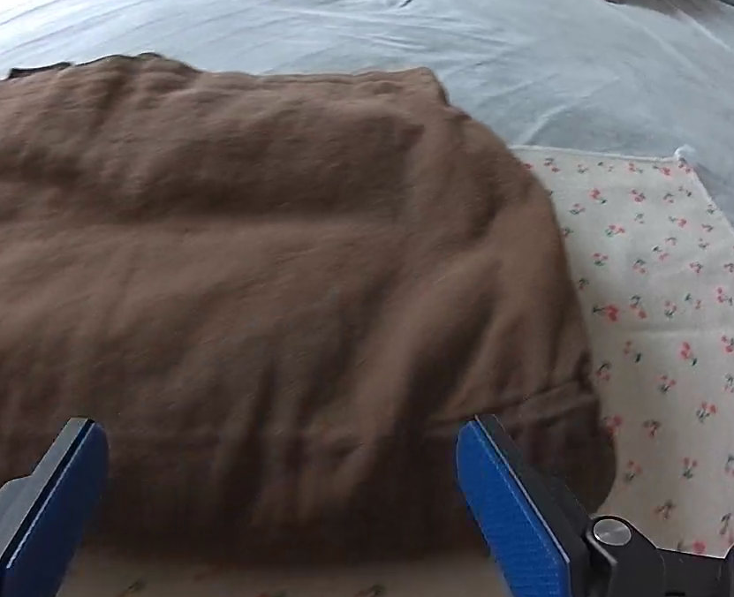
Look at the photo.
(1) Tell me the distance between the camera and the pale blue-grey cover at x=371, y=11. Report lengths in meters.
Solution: 0.646
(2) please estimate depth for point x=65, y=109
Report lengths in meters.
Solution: 0.309
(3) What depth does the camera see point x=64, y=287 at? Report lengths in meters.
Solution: 0.222
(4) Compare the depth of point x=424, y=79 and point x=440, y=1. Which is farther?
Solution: point x=440, y=1
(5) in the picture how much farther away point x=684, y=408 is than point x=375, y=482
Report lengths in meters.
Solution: 0.085
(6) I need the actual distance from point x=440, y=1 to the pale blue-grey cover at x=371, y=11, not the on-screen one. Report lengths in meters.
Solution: 0.128
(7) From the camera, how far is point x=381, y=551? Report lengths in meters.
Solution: 0.202
